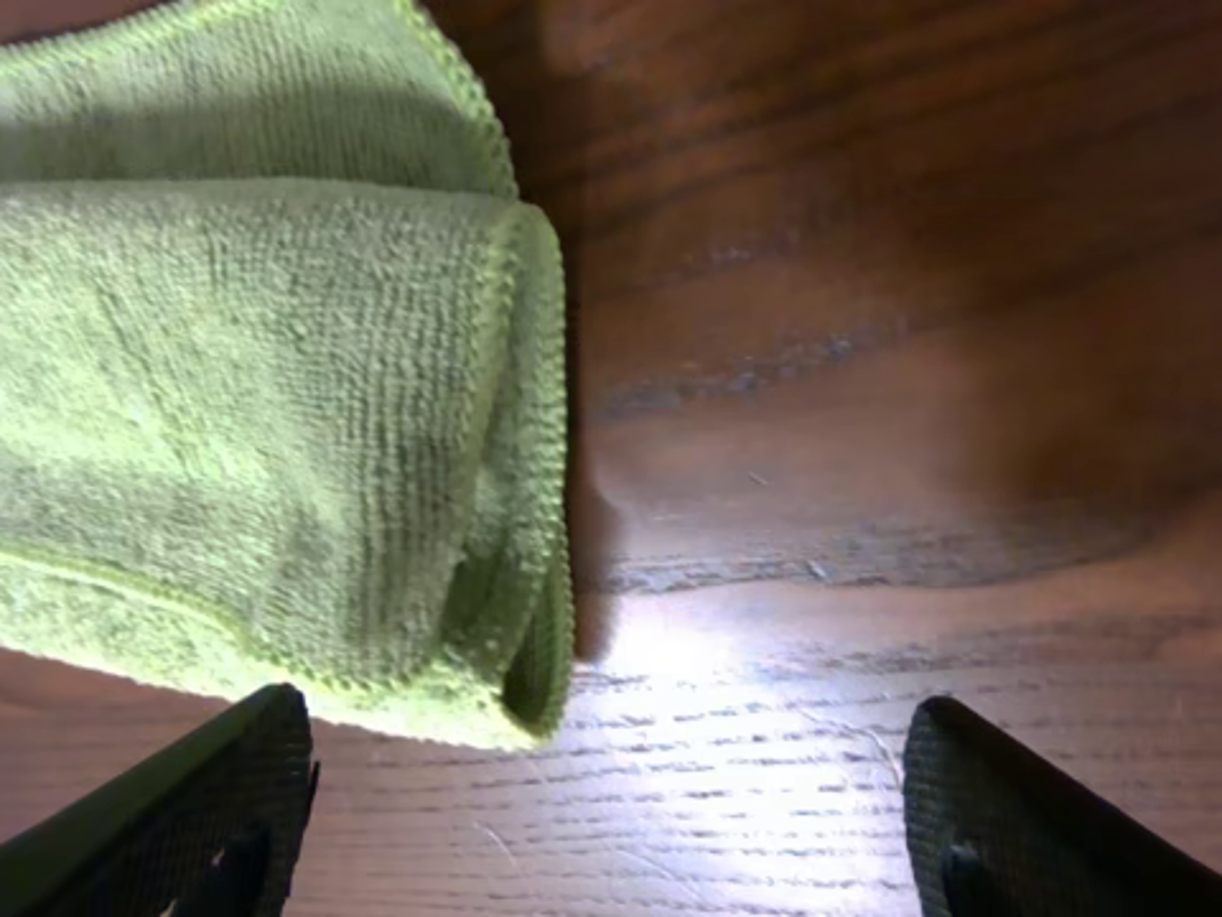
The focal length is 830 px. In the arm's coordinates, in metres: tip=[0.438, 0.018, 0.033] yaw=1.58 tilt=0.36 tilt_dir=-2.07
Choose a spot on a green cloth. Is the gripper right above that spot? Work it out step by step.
Green cloth: at (184, 301)
Where the gripper would land: (688, 605)
Offset right in the picture ≈ -0.067 m
Offset up in the picture ≈ 0.049 m
Picture right, in the arm's axes = (cos(yaw), sin(yaw)) = (cos(1.58), sin(1.58)) = (-0.009, 1.000)
Picture up, in the arm's axes = (-sin(yaw), cos(yaw)) = (-1.000, -0.009)
Move = offset right × picture right + offset up × picture up = -0.067 × (-0.009, 1.000) + 0.049 × (-1.000, -0.009) = (-0.048, -0.067) m
New position = tip + move = (0.438, 0.018) + (-0.048, -0.067) = (0.390, -0.049) m
Length of the move = √((-0.048)² + (-0.067)²) = 0.082 m
Lined up (within 0.02 m)? 0.082 ≥ 0.02, so no
